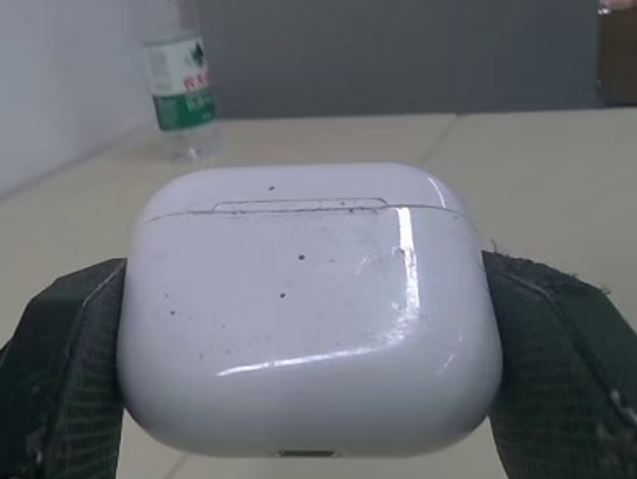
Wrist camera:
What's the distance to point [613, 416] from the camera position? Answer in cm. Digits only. 6.4
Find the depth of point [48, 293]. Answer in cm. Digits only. 8.2
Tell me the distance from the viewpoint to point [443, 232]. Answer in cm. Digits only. 9.3
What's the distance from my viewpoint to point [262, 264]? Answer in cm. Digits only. 8.8
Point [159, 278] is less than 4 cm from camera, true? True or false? false
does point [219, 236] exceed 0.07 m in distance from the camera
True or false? true
